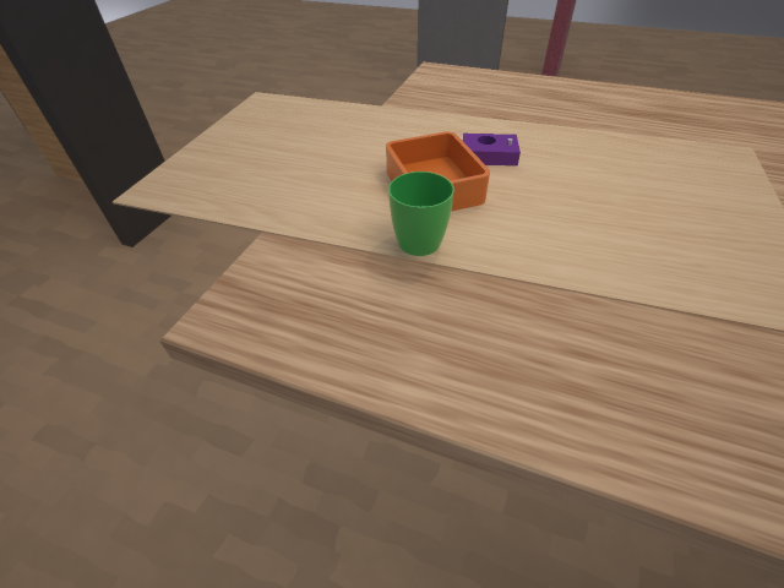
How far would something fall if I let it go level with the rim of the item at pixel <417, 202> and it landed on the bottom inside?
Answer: around 55 mm
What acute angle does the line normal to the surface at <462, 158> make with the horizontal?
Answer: around 1°
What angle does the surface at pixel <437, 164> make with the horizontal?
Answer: around 1°
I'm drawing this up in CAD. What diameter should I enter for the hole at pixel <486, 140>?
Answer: around 23 mm
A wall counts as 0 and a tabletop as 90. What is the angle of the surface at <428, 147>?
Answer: around 0°
